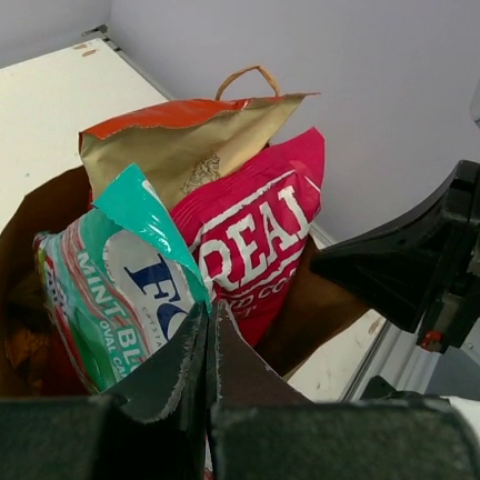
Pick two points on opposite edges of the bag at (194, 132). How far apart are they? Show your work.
True size ≈ 5.0 cm
Edges: (182, 100), (212, 180)
Size in pixels = sqrt((212 - 182)^2 + (180 - 100)^2) = 85 px
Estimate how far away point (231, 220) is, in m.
0.225
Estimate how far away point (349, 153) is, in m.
0.676
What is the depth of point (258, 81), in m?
0.697
